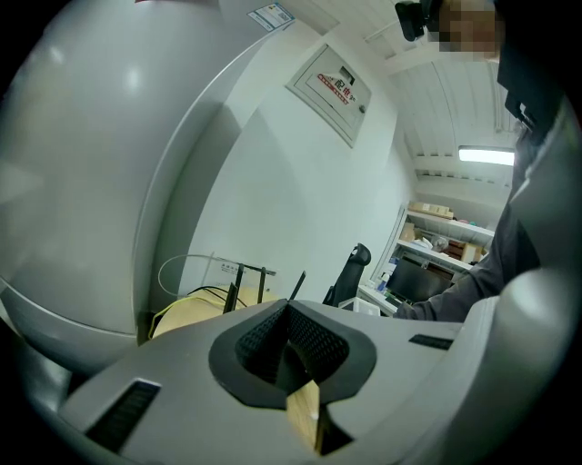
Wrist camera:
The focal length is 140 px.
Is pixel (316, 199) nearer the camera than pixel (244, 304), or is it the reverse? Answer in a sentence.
Comparing how far pixel (316, 199) and pixel (244, 304) are from the camera, the nearer is pixel (244, 304).

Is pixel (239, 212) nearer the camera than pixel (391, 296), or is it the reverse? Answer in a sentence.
Comparing how far pixel (239, 212) and pixel (391, 296) are from the camera, the nearer is pixel (239, 212).

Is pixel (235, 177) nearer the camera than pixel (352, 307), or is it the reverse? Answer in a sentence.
Comparing how far pixel (235, 177) and pixel (352, 307) are from the camera, the nearer is pixel (352, 307).

